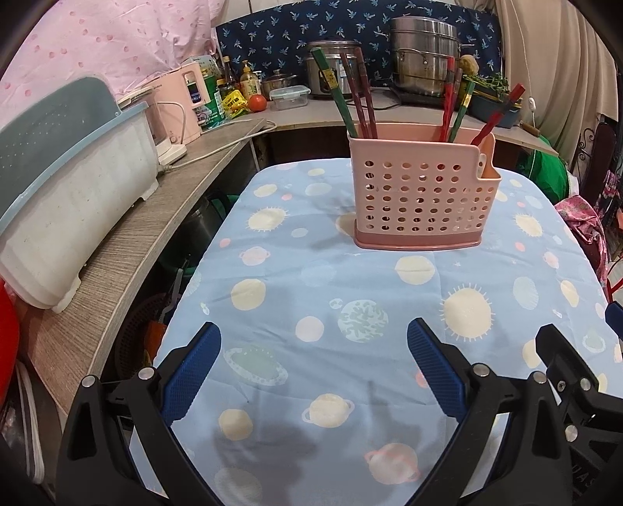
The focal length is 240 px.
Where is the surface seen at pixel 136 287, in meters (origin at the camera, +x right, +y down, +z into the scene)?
(-0.221, 0.044, 0.239)

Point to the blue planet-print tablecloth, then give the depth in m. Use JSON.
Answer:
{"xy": [351, 296], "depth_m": 0.262}

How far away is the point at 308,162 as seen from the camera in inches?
20.12

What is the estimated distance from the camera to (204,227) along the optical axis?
0.584 metres

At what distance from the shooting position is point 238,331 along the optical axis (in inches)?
9.81

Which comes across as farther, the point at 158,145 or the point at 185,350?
the point at 158,145

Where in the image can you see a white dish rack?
(74,202)

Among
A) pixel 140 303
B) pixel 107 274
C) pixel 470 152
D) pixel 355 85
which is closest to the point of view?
pixel 470 152

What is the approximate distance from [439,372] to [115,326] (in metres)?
0.308

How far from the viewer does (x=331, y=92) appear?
0.558ft

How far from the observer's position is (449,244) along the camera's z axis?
282 mm

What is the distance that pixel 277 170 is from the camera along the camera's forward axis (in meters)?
0.505

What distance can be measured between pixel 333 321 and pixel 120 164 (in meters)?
0.402

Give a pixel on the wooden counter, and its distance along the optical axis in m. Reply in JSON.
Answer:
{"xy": [129, 249], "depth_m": 0.278}

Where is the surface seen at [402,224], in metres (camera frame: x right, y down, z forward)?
(0.108, -0.033, 0.272)

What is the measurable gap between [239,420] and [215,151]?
505 millimetres

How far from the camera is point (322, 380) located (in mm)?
202

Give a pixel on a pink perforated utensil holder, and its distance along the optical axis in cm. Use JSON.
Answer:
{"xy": [423, 197], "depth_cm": 23.8}

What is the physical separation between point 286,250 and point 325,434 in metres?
0.233

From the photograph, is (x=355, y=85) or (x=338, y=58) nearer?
(x=355, y=85)

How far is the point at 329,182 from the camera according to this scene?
43.3 centimetres
